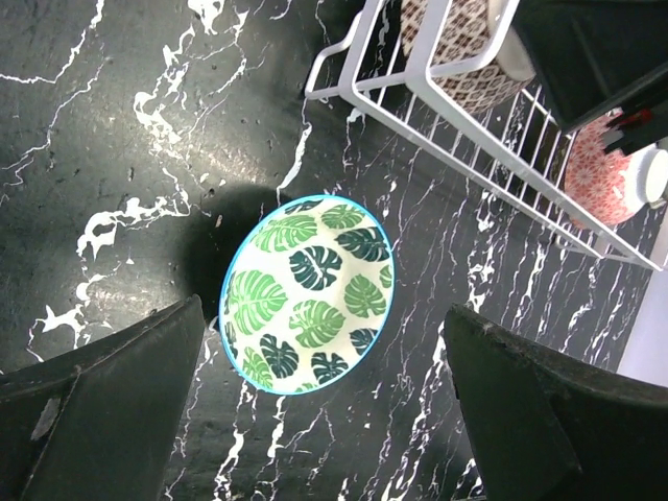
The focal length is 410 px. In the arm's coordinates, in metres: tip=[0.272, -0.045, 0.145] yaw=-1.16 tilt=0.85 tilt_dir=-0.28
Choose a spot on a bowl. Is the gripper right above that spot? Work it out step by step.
Bowl: at (308, 293)
Where the gripper would land: (200, 241)
Error right in the picture: about 0.071 m
Error up in the picture: about -0.046 m
Picture right, in the arm's axes = (cos(yaw), sin(yaw)) = (cos(-1.16), sin(-1.16)) = (0.399, -0.917)
Picture up, in the arm's axes = (-sin(yaw), cos(yaw)) = (0.917, 0.399)
Move = error right * picture right + error up * picture up = 0.071 * (0.399, -0.917) + (-0.046) * (0.917, 0.399) = (-0.014, -0.083) m
Target = tip + move = (0.272, -0.045) + (-0.014, -0.083) = (0.258, -0.128) m
Length of the move = sqrt((-0.014)^2 + (-0.083)^2) = 0.084 m
Lined up (within 0.02 m)? 0.084 >= 0.02, so no
